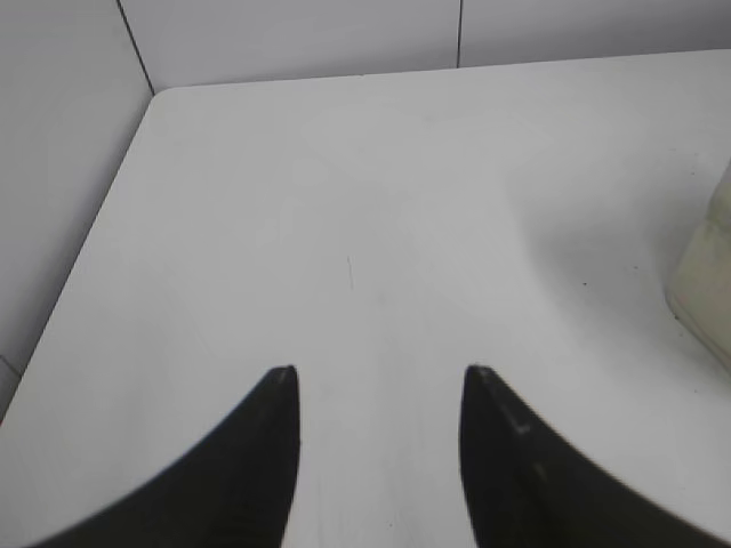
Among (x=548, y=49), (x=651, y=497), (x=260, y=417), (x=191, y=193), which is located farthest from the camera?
(x=548, y=49)

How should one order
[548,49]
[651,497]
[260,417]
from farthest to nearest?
[548,49], [651,497], [260,417]

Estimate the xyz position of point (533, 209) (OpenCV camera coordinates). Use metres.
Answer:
(0.150, -0.041, 0.503)

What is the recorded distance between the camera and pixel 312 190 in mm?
541

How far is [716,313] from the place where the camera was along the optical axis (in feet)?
1.246

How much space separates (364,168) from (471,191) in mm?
108

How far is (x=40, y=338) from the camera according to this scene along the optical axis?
473 mm

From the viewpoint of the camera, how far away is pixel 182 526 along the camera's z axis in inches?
2.56

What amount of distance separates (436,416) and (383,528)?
0.256ft

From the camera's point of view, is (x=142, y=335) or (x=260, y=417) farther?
(x=142, y=335)

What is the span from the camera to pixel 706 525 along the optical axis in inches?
12.59

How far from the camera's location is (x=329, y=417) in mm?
377

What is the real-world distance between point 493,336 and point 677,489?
143mm

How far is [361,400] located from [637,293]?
0.227 metres

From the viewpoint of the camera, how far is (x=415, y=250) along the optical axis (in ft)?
1.568

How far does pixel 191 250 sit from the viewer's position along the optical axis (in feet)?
1.623

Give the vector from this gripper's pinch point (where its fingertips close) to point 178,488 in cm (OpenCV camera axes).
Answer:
(-2.7, -0.5, -4.6)

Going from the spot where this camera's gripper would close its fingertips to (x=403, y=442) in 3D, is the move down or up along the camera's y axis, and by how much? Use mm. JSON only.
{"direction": "down", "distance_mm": 85}

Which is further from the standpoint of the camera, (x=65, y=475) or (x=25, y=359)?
(x=25, y=359)

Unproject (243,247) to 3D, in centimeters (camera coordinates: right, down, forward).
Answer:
(-10.7, -0.7, 49.4)

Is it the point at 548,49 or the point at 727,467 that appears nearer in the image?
the point at 727,467

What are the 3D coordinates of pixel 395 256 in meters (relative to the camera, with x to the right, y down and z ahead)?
(0.025, 0.001, 0.475)

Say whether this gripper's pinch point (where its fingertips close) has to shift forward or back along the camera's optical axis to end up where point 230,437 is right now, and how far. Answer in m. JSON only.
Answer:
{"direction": "back", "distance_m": 0.033}

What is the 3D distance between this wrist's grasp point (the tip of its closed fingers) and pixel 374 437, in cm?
25.9

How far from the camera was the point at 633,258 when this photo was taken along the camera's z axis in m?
0.457

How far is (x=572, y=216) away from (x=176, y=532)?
18.89 inches

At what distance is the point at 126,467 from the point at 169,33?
49.2cm
